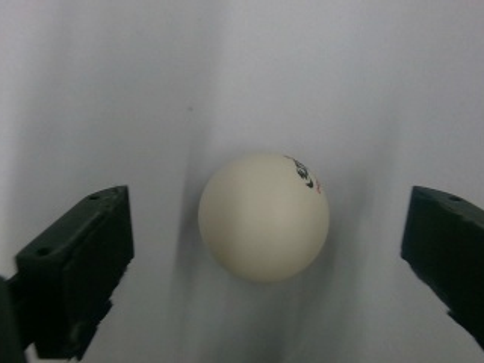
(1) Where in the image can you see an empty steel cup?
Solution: I can't answer that: there isn't an empty steel cup in the photo.
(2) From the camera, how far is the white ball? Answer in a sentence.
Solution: By my estimate, the white ball is 3.5 in from the camera.
